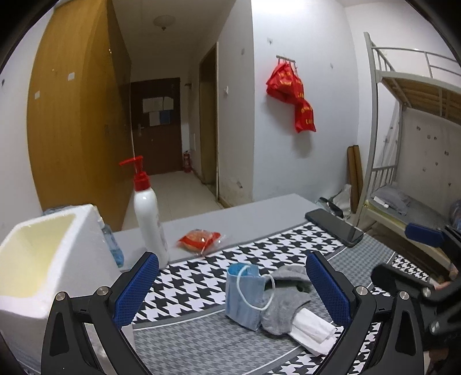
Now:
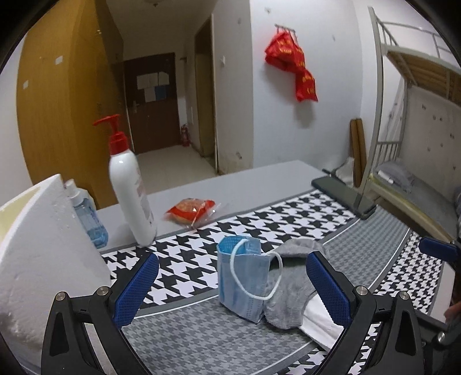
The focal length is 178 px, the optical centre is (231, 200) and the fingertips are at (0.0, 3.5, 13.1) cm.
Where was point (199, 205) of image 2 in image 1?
[207, 236]
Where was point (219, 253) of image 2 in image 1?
[228, 275]
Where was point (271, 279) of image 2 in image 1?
[266, 296]
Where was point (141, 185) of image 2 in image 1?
[159, 218]
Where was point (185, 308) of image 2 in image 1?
[197, 319]
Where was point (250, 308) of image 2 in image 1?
[249, 319]
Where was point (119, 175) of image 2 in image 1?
[143, 209]
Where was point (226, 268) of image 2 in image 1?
[233, 286]
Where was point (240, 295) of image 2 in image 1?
[242, 308]
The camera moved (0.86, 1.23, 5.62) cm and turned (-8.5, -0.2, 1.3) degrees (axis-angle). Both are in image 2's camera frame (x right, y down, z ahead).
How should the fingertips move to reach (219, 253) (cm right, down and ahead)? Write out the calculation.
Match in image 1: (228, 275)
Lens distortion: small
Corrected for the turn = (228, 275) rotated by (8.5, 0.2, -1.3) degrees = (230, 246)
Disparity in x = 230 - 219 = 11 px
Pixels from centre = 230 - 231 = -1 px
Depth = (focal length × move right - pixels from centre × move ahead) / disparity = (178 × 0.86 - (-1) × 5.62) / 11 = (153.08 - (-5.62)) / 11 = 158.7 / 11 = 14.4 cm
Right of the camera ≈ -1.1 cm
Down from the camera ≈ 4.5 cm
From the fingertips = (right, down, depth) - fingertips = (-1.1, 4.5, 14.4) - (0.0, 3.5, 13.1) = (-1.1, 1.0, 1.3) cm
Is that point where the fingertips would close? maybe
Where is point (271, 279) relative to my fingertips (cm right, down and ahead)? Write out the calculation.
Match in image 1: (266, 296)
Lens distortion: too large to triangulate
Depth ≈ 17.6 cm
Right of the camera ≈ 4.3 cm
Down from the camera ≈ 8.6 cm
From the fingertips = (right, down, depth) - fingertips = (4.3, 8.6, 17.6) - (0.0, 3.5, 13.1) = (4.3, 5.1, 4.5) cm
Is that point where the fingertips would close? no
